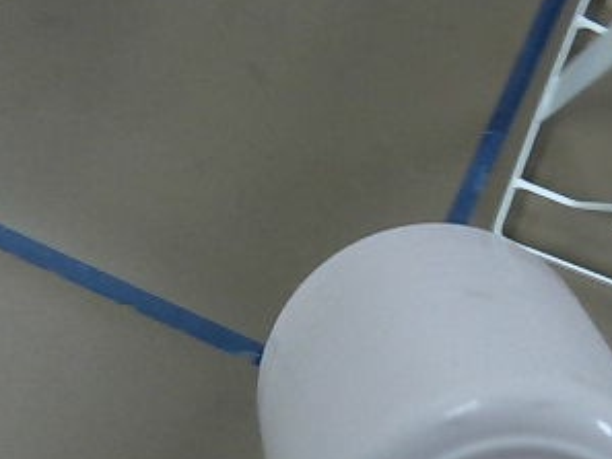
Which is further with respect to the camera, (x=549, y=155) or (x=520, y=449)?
(x=549, y=155)

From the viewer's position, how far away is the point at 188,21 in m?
0.439

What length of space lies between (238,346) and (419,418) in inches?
12.24

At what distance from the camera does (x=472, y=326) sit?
140mm

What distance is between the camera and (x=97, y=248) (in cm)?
43.5

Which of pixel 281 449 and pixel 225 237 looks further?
pixel 225 237

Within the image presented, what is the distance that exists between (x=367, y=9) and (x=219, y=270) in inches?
5.30

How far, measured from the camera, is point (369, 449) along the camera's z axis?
4.91 inches

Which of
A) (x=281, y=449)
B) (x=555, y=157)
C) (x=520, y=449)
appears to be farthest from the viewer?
(x=555, y=157)

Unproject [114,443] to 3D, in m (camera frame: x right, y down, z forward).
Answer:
(-0.084, 0.094, 0.430)

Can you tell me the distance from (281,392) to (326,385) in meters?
0.017

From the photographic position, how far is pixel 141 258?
43.4 cm

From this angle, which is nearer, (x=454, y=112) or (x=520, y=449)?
(x=520, y=449)

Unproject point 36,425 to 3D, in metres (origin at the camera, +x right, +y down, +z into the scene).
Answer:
(-0.117, 0.086, 0.432)

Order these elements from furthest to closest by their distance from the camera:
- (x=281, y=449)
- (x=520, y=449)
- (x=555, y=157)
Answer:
(x=555, y=157) → (x=281, y=449) → (x=520, y=449)

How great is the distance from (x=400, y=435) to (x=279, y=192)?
31.3 cm

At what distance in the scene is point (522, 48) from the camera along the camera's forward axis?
1.410ft

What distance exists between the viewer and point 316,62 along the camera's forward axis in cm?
43.5

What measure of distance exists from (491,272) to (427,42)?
28.9cm

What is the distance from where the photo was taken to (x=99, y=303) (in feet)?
1.423

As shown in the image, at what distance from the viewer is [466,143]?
429 millimetres

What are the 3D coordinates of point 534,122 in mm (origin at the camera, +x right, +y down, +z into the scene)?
(102, -48, 421)

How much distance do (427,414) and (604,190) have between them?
0.326m
